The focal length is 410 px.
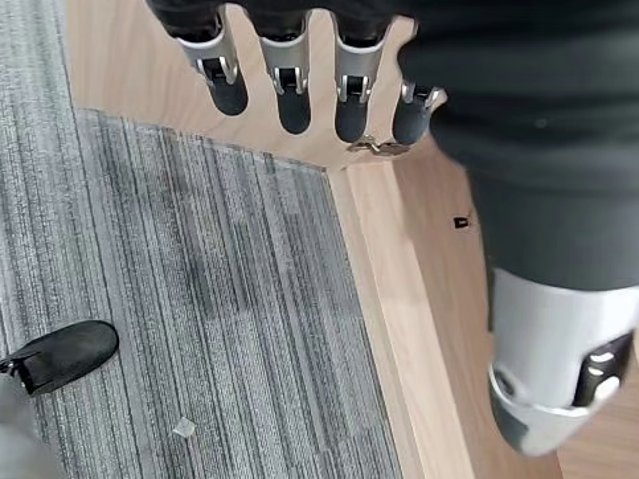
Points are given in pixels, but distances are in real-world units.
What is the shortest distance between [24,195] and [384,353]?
1.933 ft

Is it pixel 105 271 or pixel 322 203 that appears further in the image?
pixel 322 203

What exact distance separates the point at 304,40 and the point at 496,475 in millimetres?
853

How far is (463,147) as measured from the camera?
0.065m

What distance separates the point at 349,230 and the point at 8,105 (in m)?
0.533

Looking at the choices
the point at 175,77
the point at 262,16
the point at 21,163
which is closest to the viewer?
the point at 262,16

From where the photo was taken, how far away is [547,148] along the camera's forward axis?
0.181 ft

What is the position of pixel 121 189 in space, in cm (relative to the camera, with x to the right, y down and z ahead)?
(-28.7, -7.2, 60.1)

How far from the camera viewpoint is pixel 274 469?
63.7cm

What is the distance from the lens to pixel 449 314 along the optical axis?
771 mm

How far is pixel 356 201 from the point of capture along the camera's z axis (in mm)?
721

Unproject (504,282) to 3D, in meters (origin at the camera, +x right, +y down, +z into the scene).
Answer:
(0.033, 0.008, 0.074)

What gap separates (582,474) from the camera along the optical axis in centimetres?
69.9

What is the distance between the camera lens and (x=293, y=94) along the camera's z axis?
0.163 metres

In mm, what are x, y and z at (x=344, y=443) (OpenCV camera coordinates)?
(42, 342, 699)

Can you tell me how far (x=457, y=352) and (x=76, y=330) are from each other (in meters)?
0.617

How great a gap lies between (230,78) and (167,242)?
51.2 centimetres

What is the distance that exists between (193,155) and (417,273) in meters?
0.436

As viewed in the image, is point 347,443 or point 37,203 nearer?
point 37,203

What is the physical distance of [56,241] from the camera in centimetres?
55.6

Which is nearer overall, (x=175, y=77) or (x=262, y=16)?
(x=262, y=16)

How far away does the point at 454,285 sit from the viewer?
2.589 feet

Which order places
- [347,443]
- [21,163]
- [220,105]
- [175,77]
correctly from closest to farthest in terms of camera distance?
[220,105] → [175,77] → [21,163] → [347,443]
